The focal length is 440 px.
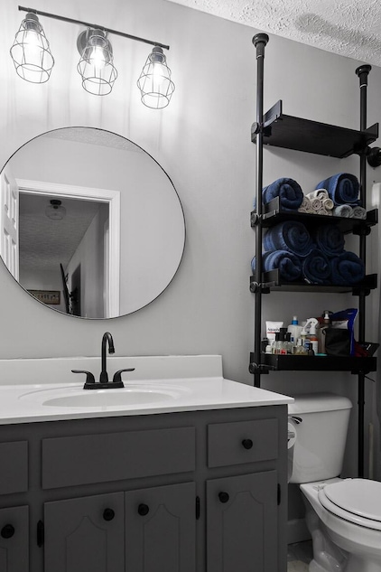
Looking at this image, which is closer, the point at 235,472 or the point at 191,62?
the point at 235,472

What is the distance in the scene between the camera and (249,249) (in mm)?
2112

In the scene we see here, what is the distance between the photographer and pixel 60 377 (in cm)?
169

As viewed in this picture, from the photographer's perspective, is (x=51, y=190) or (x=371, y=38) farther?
(x=371, y=38)

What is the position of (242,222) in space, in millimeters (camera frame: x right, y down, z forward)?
(243, -288, 2111)

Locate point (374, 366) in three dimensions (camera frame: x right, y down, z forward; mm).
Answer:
(855, 378, 2019)

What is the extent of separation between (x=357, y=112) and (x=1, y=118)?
5.71ft

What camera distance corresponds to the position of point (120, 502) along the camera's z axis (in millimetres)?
1209

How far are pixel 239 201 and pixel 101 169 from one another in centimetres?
65

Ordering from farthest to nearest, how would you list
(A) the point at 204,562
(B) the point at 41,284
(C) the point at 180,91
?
1. (C) the point at 180,91
2. (B) the point at 41,284
3. (A) the point at 204,562

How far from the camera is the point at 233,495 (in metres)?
1.35

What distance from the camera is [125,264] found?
1.86 meters

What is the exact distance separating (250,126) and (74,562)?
1.92m

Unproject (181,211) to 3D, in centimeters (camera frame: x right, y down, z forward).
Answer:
(-4, -32, 198)

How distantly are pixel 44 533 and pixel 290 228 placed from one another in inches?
60.4

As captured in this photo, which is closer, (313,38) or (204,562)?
(204,562)

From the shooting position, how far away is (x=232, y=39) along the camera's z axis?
7.14 ft

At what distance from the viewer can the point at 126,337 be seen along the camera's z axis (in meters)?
1.84

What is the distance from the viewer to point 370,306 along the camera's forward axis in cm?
236

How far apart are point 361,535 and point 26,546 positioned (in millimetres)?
1109

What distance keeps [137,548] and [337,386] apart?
4.61 feet

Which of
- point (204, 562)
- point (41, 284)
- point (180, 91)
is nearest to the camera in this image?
point (204, 562)

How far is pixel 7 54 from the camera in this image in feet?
5.83
